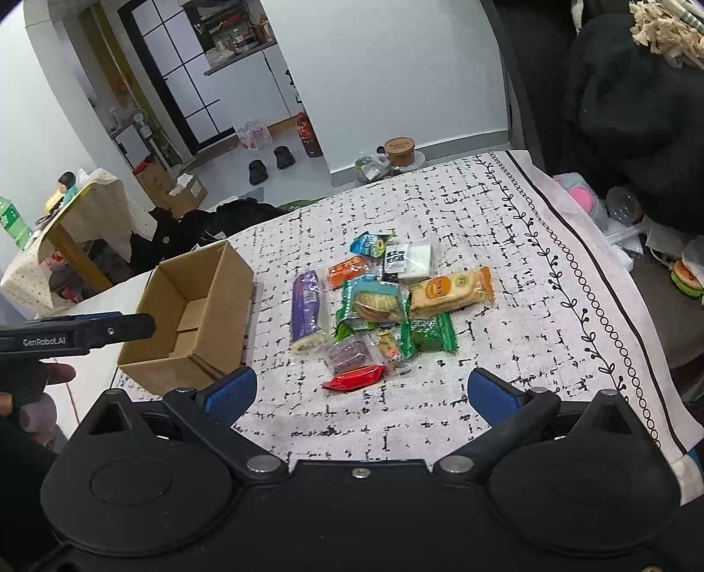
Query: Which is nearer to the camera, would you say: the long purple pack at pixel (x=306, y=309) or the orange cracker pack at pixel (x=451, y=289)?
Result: It looks like the orange cracker pack is nearer.
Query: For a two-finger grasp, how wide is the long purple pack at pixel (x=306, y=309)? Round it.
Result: The long purple pack at pixel (x=306, y=309): about 4 centimeters.
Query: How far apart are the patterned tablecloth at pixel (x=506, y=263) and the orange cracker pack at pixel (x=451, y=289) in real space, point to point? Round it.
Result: roughly 9 centimeters
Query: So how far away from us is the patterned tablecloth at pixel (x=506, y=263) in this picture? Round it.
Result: Roughly 38 centimeters.
